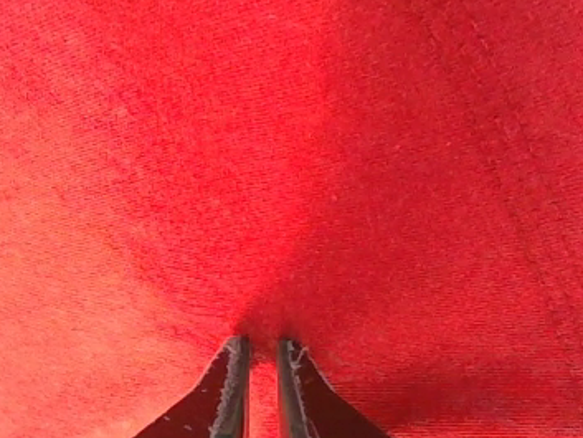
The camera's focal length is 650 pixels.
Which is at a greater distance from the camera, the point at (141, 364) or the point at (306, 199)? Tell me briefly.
The more distant is the point at (141, 364).

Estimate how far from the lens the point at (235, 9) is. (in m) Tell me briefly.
Depth: 0.113 m.

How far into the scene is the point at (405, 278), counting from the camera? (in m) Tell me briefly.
Looks like 0.128 m.

